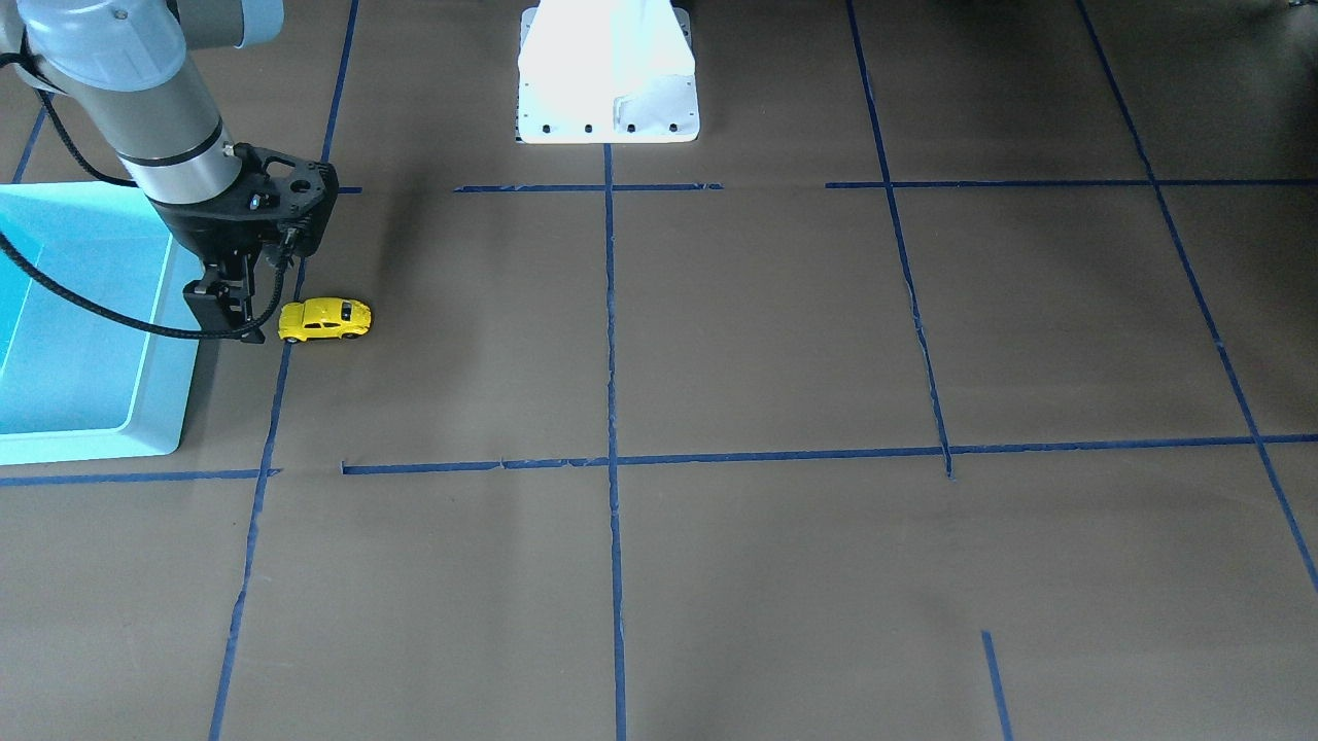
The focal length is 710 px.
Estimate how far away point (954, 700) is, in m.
0.737
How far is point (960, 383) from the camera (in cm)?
89.1
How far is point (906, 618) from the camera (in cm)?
77.7
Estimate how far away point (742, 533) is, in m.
0.807
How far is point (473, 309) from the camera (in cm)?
90.9
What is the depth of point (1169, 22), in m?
1.191
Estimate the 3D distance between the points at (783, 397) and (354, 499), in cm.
51.6
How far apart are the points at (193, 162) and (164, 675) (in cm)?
53.2
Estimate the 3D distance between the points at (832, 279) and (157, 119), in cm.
74.3
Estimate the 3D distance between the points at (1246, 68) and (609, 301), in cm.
111.5
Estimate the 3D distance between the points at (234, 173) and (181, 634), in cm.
49.1
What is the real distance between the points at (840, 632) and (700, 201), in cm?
58.8
